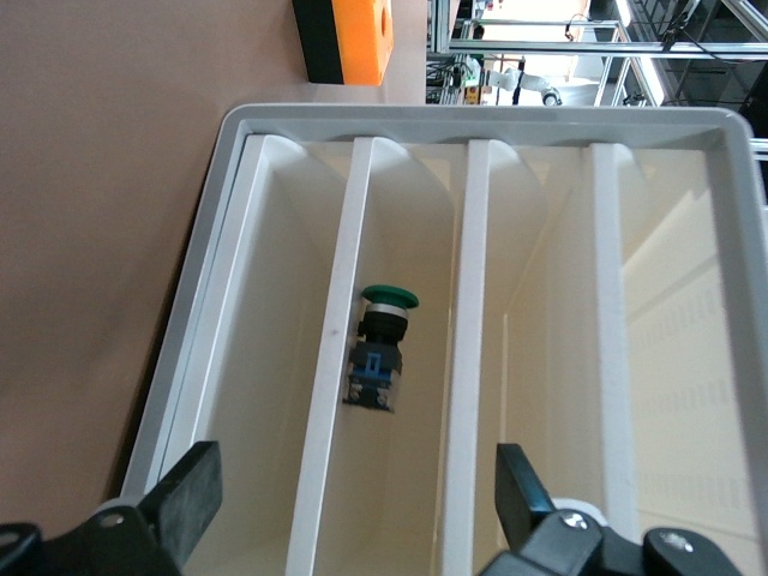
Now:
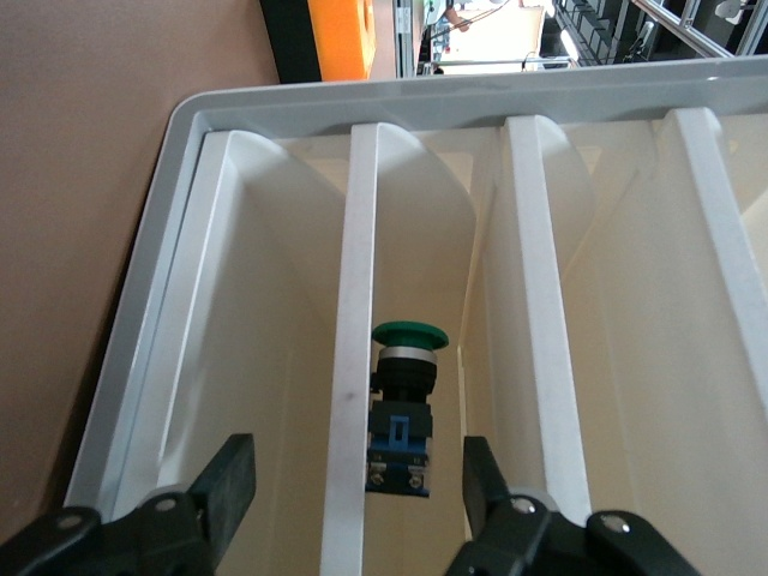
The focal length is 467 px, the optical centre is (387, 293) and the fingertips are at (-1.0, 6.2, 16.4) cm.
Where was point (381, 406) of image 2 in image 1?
[362, 345]
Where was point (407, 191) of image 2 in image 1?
[397, 187]
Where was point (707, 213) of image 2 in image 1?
[598, 226]
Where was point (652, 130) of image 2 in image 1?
[581, 156]
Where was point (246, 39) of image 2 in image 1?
[281, 47]
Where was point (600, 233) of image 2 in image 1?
[553, 226]
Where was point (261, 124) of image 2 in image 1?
[288, 130]
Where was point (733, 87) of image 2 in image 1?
[636, 130]
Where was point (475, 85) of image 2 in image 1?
[446, 114]
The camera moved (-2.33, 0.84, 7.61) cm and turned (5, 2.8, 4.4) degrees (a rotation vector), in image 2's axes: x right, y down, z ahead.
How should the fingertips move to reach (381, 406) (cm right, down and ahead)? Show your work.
Same point in image 1: (362, 345)
Lens distortion: small
With the camera's turn undone = (362, 345) rotated by (-5, -2.8, -4.4) degrees = (344, 390)
Shift in x = 344 - 381 = -37 px
Pixels from centre = 344 - 387 = -43 px
Depth = (focal length * move right - pixels from centre * move ahead) / shift = (467 * (-2.33) - (-43) * 7.61) / (-37) = (-1088.11 - (-327.23)) / (-37) = -760.88 / (-37) = 20.6 cm
Right of the camera = (x - centre x) * depth / focal length = (381 - 387) * 20.6 / 467 = -0.3 cm
Down from the camera = (y - centre y) * depth / focal length = (406 - 293) * 20.6 / 467 = 5.0 cm
Offset = (right, down, depth) - fingertips = (-0.3, 5.0, 20.6) - (-1.0, 6.2, 16.4) = (0.7, -1.2, 4.2) cm
If I closed now, would that point be between the fingertips? no
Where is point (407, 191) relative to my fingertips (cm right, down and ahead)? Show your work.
Same point in image 1: (397, 187)
Lens distortion: small
With the camera's turn undone = (397, 187) rotated by (-5, -2.8, -4.4) degrees = (368, 229)
Shift in x = 368 - 407 = -39 px
Pixels from centre = 368 - 387 = -19 px
Depth = (focal length * move right - pixels from centre * move ahead) / shift = (467 * (-2.33) - (-19) * 7.61) / (-39) = (-1088.11 - (-144.59)) / (-39) = -943.52 / (-39) = 24.2 cm
Right of the camera = (x - centre x) * depth / focal length = (407 - 387) * 24.2 / 467 = 1.0 cm
Down from the camera = (y - centre y) * depth / focal length = (191 - 293) * 24.2 / 467 = -5.3 cm
Offset = (right, down, depth) - fingertips = (1.0, -5.3, 24.2) - (-1.0, 6.2, 16.4) = (2.0, -11.5, 7.8) cm
If I closed now, would that point be between the fingertips? no
